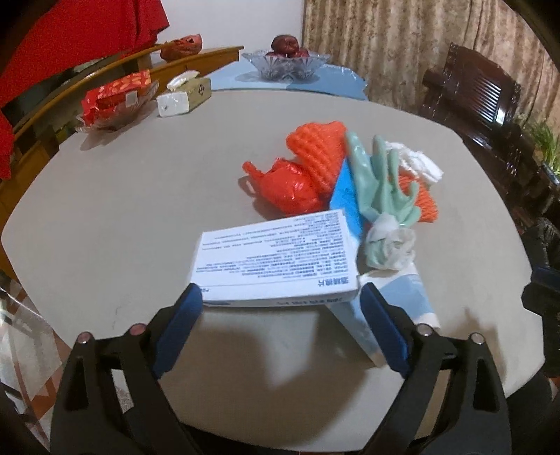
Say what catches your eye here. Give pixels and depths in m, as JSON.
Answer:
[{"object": "red plastic bag", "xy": [291, 186], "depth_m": 0.181}, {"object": "white printed box", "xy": [277, 256], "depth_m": 0.127}, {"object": "mint green glove", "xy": [382, 182], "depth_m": 0.183}]

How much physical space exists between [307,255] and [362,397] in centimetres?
11.2

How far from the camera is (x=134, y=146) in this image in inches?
12.31

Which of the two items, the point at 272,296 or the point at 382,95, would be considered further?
the point at 382,95

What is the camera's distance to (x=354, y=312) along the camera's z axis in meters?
0.123

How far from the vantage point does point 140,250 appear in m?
0.182

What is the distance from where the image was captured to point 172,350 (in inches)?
2.77

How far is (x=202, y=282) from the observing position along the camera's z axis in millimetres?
131

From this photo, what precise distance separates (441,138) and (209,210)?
500 millimetres

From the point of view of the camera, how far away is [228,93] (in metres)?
0.452

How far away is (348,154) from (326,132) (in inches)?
1.21

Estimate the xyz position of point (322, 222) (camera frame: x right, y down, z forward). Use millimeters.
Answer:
(25, -4, 132)

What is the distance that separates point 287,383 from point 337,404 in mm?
40

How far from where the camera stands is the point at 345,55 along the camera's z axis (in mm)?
1604

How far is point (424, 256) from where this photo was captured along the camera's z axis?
17.9 cm

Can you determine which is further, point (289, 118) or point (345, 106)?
point (345, 106)

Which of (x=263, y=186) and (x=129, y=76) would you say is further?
(x=129, y=76)

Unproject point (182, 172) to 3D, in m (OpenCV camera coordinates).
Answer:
(-0.130, -0.075, 0.254)
